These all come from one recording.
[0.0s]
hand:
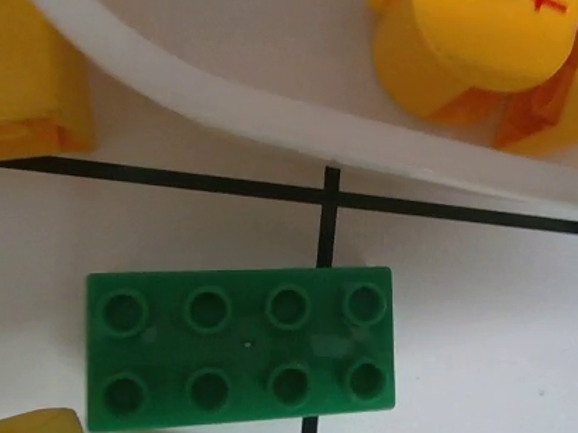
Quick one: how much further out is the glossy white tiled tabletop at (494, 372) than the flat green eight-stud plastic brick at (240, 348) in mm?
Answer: ~26 millimetres
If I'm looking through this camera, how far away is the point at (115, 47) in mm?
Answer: ~74 millimetres
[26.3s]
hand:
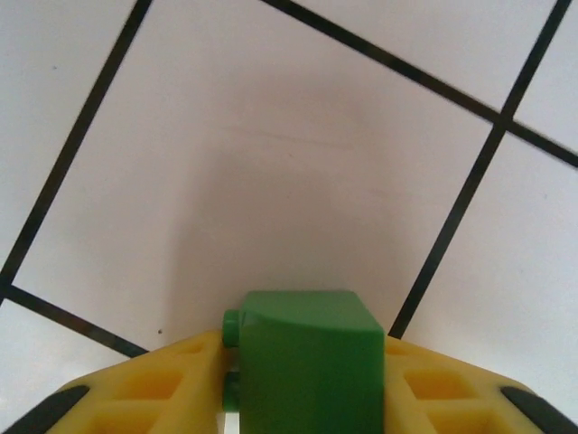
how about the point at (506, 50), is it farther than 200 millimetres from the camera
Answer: nope
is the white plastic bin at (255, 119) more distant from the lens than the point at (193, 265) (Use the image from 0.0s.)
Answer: nope
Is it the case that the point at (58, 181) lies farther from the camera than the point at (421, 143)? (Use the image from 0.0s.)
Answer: yep
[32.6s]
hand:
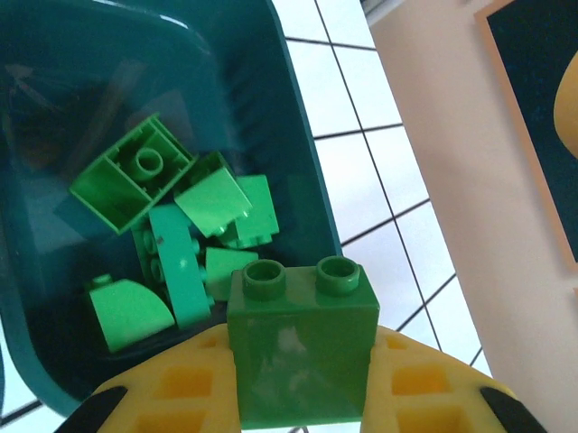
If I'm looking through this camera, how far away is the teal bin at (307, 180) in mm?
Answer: ~225 millimetres
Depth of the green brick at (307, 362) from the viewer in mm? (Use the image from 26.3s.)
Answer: ~70 millimetres
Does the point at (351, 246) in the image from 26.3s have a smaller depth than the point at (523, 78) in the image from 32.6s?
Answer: yep
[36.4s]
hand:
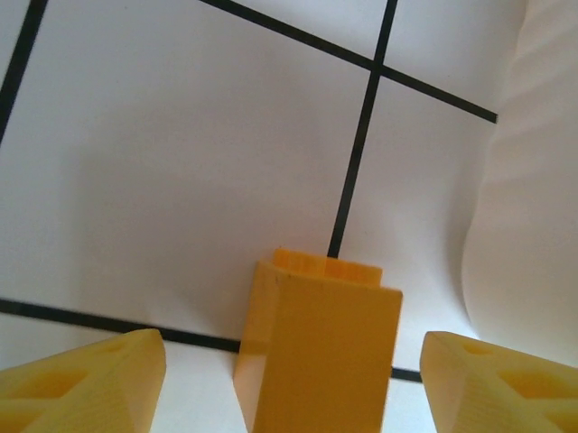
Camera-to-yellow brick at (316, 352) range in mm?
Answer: ~82 millimetres
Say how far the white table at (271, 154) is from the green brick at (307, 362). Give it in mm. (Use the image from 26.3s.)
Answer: ~52 millimetres
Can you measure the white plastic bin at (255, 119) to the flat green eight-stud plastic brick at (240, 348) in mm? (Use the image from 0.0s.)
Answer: ~57 millimetres
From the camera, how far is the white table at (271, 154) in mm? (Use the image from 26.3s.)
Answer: ~94 millimetres
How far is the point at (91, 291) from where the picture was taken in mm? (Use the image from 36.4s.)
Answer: ~97 millimetres
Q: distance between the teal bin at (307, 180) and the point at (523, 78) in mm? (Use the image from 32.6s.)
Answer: ~340 millimetres
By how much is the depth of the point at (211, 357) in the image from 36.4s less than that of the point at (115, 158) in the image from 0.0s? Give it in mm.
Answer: 31 millimetres
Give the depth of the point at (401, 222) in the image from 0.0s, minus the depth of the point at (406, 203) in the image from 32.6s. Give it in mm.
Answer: -266 millimetres
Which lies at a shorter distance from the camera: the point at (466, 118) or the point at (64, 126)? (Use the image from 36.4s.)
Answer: the point at (64, 126)
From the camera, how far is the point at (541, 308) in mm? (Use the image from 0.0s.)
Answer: ~146 millimetres
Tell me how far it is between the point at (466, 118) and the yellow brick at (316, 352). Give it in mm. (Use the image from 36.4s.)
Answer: ~103 millimetres
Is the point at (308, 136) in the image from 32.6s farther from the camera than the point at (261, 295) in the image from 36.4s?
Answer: yep
